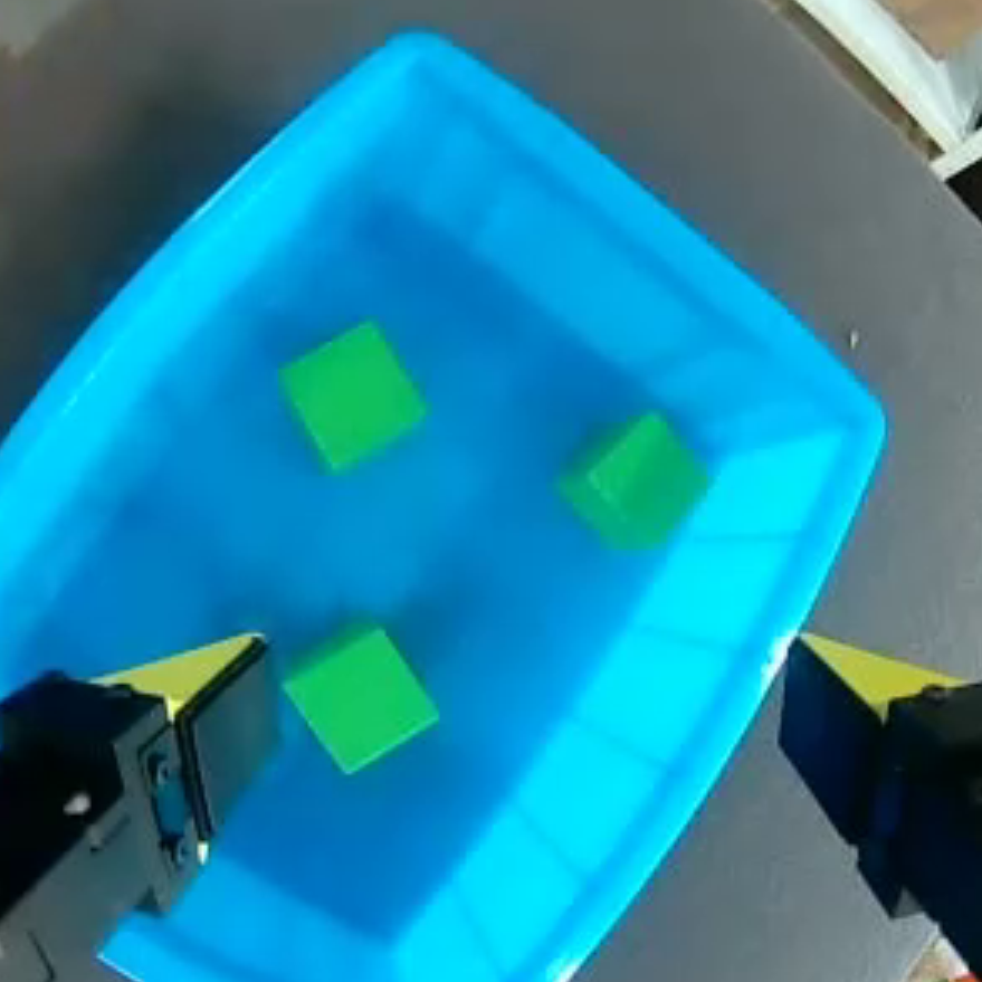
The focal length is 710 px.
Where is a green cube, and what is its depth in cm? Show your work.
Pixel: (350, 390)
Edges: (325, 347), (381, 446)
Size in the image = √((381 − 325)² + (446 − 347)²) = 114 px
Actual size ≈ 2.9 cm
Distance = focal length × actual size ÷ size in the image = 710 × 2.9 ÷ 114 = 18.1 cm
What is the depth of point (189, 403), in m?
0.18
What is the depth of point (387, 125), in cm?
18.0
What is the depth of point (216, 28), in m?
0.22
